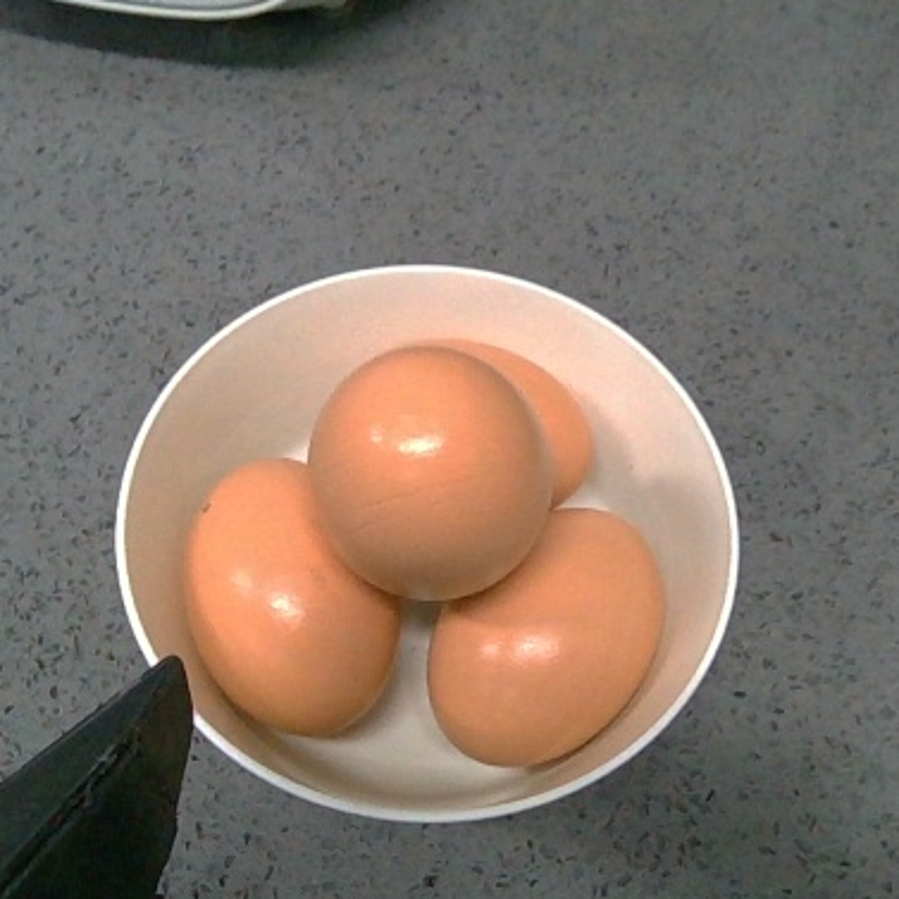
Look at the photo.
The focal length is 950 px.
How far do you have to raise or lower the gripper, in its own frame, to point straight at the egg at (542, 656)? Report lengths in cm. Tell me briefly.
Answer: Move 4.9 cm down.
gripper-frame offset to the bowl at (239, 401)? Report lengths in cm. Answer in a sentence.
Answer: It's 6.3 cm to the left, 2.1 cm down and 11.2 cm forward.
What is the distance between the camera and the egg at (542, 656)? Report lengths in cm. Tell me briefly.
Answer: Approximately 17.7 cm.
